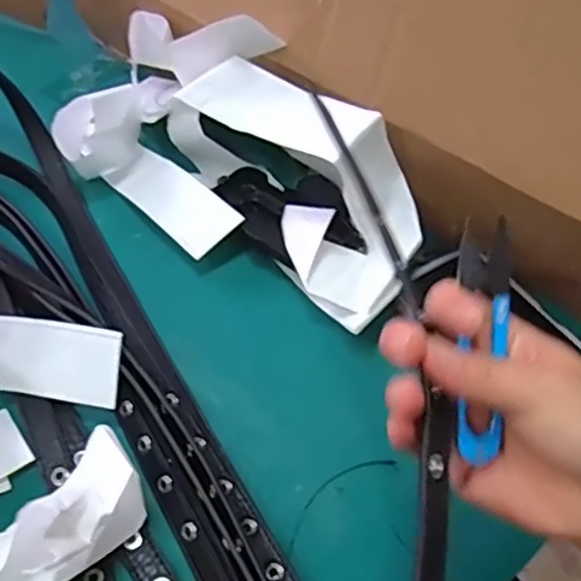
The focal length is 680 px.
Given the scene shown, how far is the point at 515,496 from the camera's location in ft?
0.919

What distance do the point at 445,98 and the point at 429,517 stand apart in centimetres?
28.1

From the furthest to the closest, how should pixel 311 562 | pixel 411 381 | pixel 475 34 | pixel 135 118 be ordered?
pixel 135 118 → pixel 475 34 → pixel 311 562 → pixel 411 381

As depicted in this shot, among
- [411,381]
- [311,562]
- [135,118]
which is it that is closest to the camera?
[411,381]

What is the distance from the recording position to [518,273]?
0.477m

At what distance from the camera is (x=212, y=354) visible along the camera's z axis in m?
0.453

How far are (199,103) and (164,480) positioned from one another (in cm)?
26.1

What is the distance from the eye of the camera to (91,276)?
0.473m

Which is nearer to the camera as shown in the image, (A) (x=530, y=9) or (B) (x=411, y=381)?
(B) (x=411, y=381)

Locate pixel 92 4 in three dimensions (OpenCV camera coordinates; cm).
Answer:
(-18.2, -26.2, 62.5)

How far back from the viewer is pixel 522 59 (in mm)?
411

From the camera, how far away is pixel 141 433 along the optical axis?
1.309 ft

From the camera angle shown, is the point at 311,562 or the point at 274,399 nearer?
the point at 311,562

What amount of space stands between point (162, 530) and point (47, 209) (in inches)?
10.91

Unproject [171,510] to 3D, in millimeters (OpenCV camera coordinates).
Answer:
(-65, 121, 375)

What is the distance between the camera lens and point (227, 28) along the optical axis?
47.4 centimetres

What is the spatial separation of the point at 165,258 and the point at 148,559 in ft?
0.716

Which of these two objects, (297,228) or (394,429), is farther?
(297,228)

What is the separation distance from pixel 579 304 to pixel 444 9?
21.3 centimetres

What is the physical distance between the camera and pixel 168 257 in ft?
1.656

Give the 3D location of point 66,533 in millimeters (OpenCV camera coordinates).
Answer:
(-106, 115, 324)

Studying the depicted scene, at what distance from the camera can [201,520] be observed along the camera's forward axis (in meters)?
0.362

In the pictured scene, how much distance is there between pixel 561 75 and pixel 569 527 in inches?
10.23
